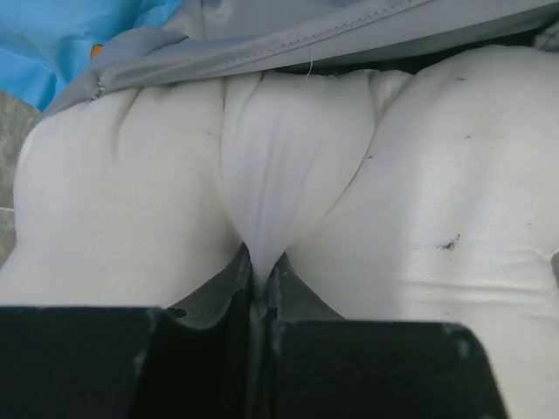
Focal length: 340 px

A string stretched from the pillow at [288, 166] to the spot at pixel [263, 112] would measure 1 inch.
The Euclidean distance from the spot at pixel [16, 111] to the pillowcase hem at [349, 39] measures 11 inches.
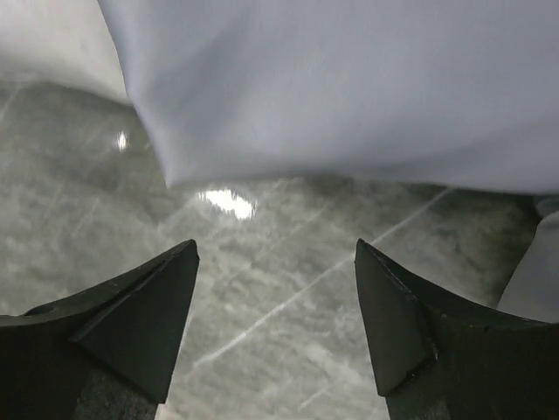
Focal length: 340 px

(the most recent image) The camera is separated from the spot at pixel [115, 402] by 3 inches.
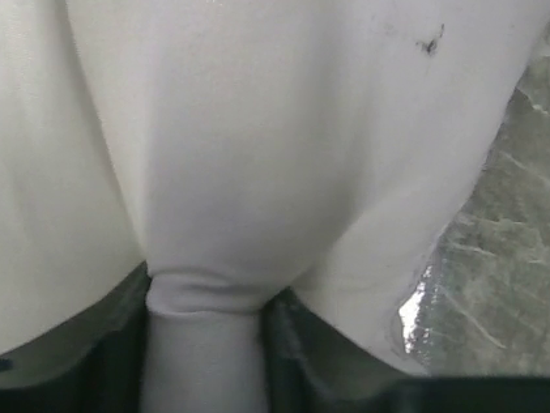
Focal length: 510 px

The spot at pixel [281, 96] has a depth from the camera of 5 inches.
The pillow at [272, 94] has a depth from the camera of 5 inches.
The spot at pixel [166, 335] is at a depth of 5 inches.
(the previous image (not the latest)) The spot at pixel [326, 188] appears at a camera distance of 10 inches.
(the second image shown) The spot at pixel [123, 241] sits 11 inches from the camera.
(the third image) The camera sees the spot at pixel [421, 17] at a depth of 5 inches.
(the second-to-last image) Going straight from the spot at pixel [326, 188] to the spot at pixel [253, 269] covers 3 inches.
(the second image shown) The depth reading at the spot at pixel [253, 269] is 10 inches.
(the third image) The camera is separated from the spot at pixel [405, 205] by 6 inches.
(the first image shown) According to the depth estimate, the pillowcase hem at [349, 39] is 6 inches from the camera.
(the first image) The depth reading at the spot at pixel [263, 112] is 6 inches.
